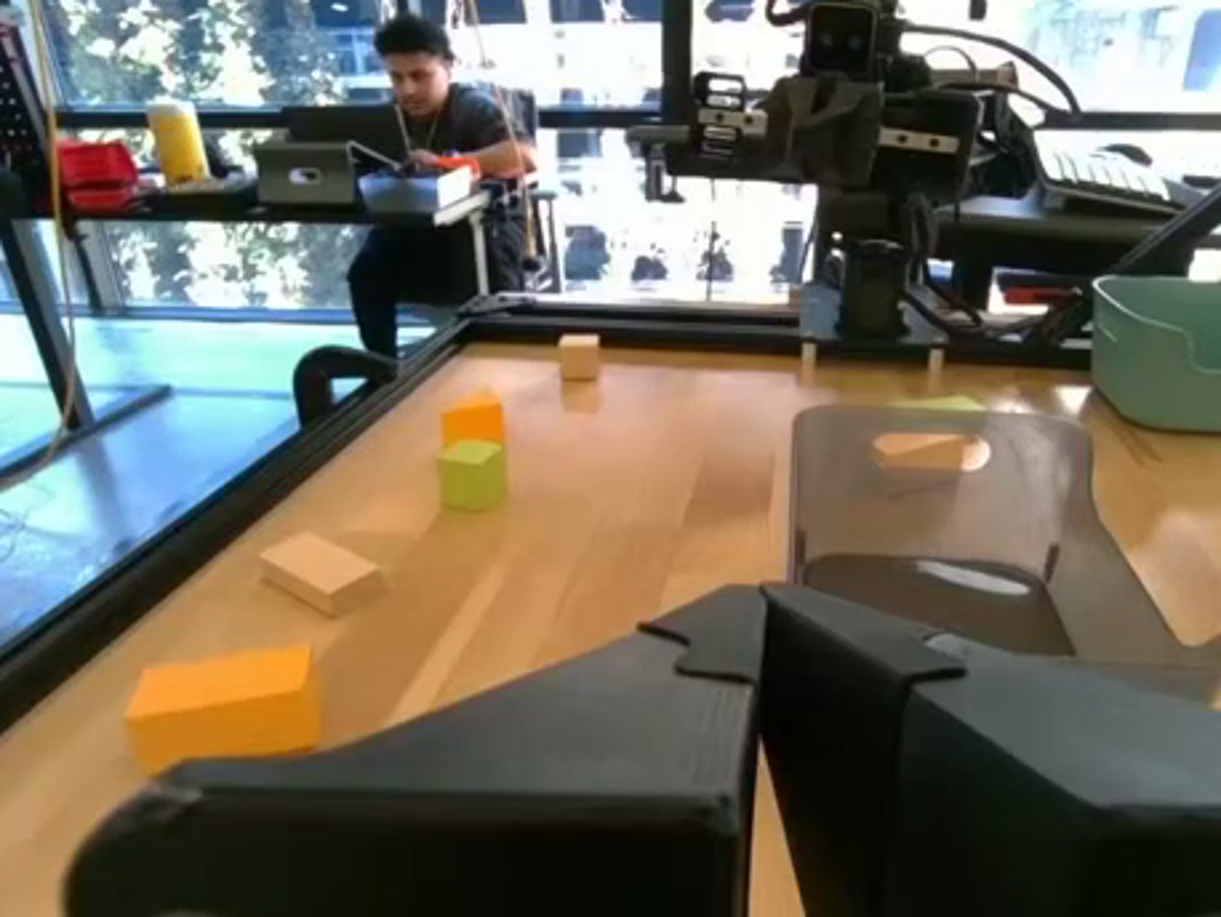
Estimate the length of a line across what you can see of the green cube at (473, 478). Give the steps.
Actual size ≈ 4.1 cm
Opposite edges: (473, 441), (473, 510)
Size in pixels = 510 - 441 = 69 px
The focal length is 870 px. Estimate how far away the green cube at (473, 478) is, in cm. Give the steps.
Distance from the camera = focal length · actual size / size in pixels = 870 · 4.1 / 69 = 51.7 cm
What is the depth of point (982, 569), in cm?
44.6
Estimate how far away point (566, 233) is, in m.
3.007
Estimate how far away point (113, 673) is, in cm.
37.1
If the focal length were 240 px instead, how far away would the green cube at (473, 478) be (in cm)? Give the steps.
Distance from the camera = focal length · actual size / size in pixels = 240 · 4.1 / 69 = 14.3 cm
